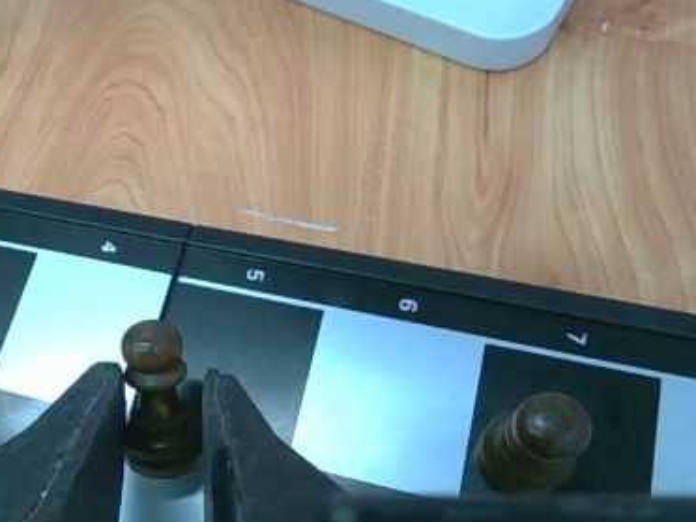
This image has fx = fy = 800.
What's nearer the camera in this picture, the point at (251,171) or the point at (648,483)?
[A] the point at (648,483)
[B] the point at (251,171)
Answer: [A] the point at (648,483)
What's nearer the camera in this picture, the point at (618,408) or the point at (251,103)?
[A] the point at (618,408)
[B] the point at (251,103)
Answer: [A] the point at (618,408)
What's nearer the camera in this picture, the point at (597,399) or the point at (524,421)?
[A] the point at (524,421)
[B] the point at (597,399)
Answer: [A] the point at (524,421)
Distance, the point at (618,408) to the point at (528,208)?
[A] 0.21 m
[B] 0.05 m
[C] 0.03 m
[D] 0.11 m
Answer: [B] 0.05 m
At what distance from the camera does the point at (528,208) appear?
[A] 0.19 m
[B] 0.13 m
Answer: [A] 0.19 m
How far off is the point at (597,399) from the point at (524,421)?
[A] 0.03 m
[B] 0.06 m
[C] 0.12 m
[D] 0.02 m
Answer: [A] 0.03 m
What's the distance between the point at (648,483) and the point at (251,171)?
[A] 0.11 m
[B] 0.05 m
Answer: [A] 0.11 m
